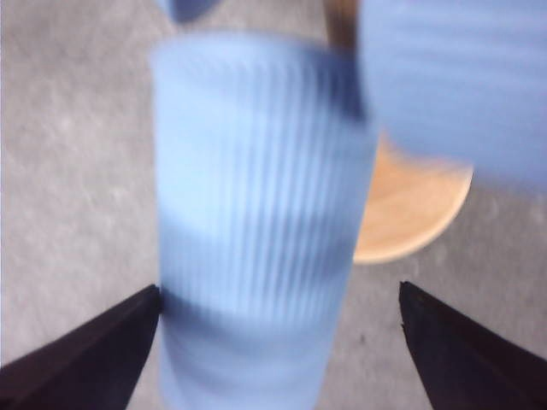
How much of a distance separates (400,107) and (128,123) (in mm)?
289

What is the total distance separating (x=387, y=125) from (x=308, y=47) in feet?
0.094

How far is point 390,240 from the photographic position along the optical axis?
251 millimetres

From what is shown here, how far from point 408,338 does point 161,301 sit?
0.076 m

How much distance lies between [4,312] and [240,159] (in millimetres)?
315

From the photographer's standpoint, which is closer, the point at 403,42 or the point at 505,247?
the point at 403,42

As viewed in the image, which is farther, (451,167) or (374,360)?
(374,360)

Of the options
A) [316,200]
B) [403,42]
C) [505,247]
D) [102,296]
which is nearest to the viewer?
[403,42]

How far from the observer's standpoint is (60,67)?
0.331 meters

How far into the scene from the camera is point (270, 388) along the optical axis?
4.54 inches

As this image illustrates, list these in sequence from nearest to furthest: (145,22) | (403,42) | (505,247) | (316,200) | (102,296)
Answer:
(403,42)
(316,200)
(505,247)
(102,296)
(145,22)

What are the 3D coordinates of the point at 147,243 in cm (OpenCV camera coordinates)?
(-10.0, 3.0, 29.1)

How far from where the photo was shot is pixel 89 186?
1.010 ft

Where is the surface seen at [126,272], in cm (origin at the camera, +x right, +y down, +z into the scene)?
(-11.6, 5.1, 29.1)

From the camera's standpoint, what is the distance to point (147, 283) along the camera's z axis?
0.939ft

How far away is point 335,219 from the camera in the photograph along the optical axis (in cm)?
9.9

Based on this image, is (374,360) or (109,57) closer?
(374,360)

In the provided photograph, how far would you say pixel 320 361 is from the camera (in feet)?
0.408

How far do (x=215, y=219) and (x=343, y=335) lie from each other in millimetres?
187

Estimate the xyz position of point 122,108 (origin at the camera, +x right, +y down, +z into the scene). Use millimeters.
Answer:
(-128, -77, 313)

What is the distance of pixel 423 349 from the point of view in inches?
4.21

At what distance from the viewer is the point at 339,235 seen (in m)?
0.103
